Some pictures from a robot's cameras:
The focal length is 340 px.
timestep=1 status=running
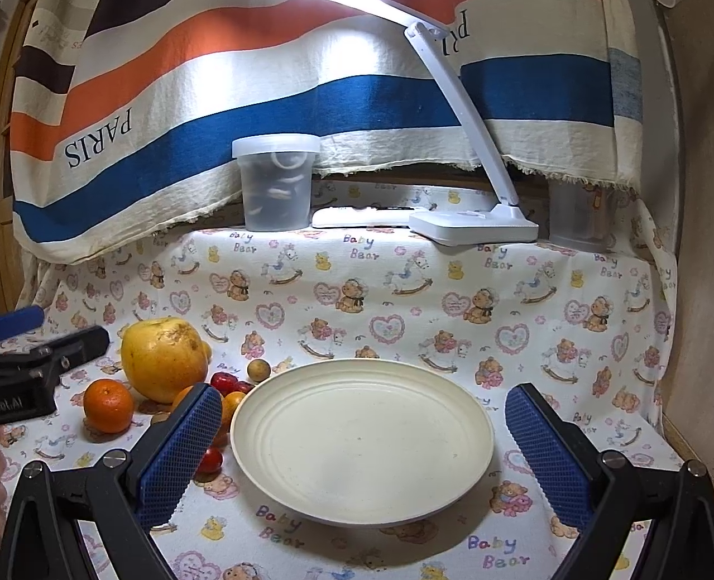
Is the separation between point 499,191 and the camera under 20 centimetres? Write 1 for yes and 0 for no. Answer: 0
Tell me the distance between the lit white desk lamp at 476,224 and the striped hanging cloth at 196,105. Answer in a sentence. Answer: The lit white desk lamp at 476,224 and the striped hanging cloth at 196,105 sit about 33.4 centimetres from each other.
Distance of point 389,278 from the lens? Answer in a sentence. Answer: The depth of point 389,278 is 33.9 centimetres.
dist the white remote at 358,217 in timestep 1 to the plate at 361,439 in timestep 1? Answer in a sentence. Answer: The plate at 361,439 in timestep 1 lies at a distance from the white remote at 358,217 in timestep 1 of about 24.0 centimetres.
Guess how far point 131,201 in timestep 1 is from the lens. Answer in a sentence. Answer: From where the picture was taken, point 131,201 in timestep 1 is about 34.6 centimetres away.
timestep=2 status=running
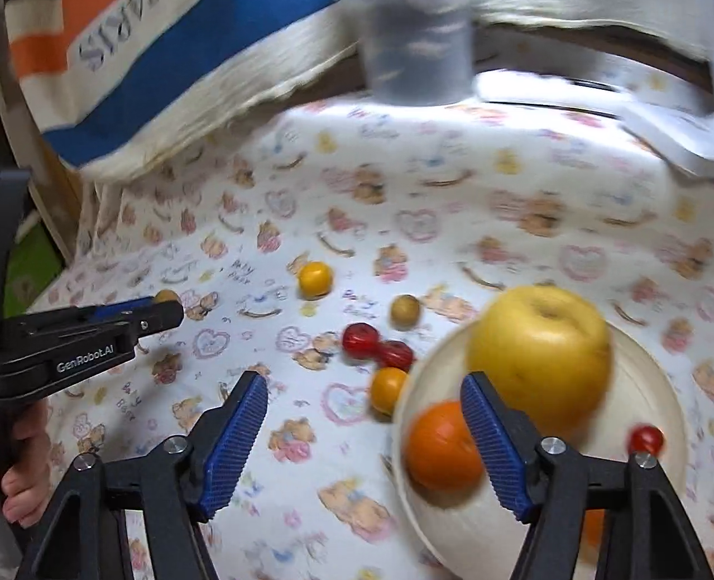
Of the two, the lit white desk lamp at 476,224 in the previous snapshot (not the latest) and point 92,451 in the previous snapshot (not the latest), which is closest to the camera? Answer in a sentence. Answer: Weighing the lit white desk lamp at 476,224 in the previous snapshot (not the latest) against point 92,451 in the previous snapshot (not the latest) for camera distance, the nearer is point 92,451 in the previous snapshot (not the latest).
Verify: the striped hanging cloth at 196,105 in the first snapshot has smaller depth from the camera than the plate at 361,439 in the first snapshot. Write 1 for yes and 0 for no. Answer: 0
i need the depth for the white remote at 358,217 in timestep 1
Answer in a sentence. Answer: The white remote at 358,217 in timestep 1 has a depth from the camera of 38.3 centimetres.
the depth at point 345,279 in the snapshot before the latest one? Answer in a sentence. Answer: The range from the camera to point 345,279 in the snapshot before the latest one is 34.9 centimetres.
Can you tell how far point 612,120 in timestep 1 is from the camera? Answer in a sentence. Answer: Relative to the camera, point 612,120 in timestep 1 sits at a depth of 21.1 centimetres.
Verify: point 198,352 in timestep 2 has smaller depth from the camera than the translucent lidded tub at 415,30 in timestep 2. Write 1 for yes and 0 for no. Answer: 0
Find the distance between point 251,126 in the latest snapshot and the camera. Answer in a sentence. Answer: The camera is separated from point 251,126 in the latest snapshot by 26.4 centimetres.
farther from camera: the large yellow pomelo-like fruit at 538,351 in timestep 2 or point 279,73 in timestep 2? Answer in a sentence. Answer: Of the large yellow pomelo-like fruit at 538,351 in timestep 2 and point 279,73 in timestep 2, the camera is farther from point 279,73 in timestep 2.
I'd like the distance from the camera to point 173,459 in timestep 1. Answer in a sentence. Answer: The z-distance from the camera to point 173,459 in timestep 1 is 7.2 centimetres.
